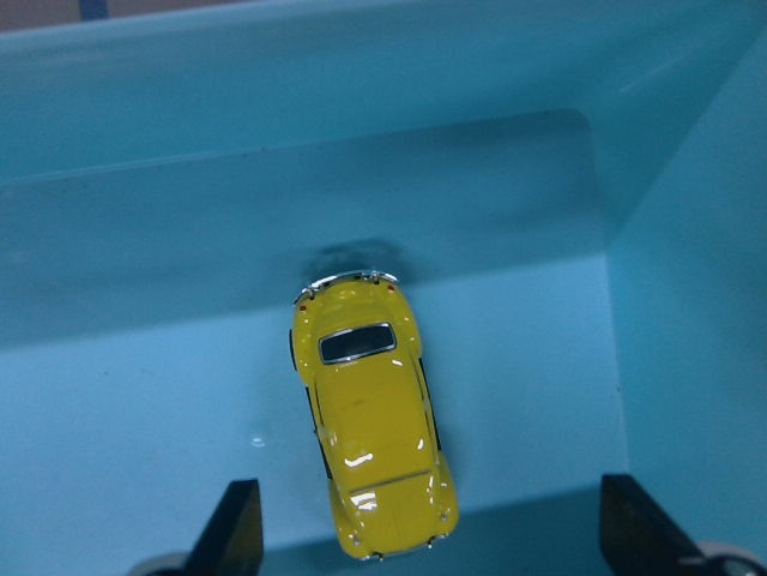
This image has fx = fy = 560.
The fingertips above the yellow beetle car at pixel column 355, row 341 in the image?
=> no
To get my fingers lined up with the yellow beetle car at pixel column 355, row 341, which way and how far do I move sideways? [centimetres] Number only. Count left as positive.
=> +2.2
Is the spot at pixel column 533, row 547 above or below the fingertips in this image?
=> below
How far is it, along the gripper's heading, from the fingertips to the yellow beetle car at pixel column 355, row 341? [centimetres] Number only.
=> 3.6
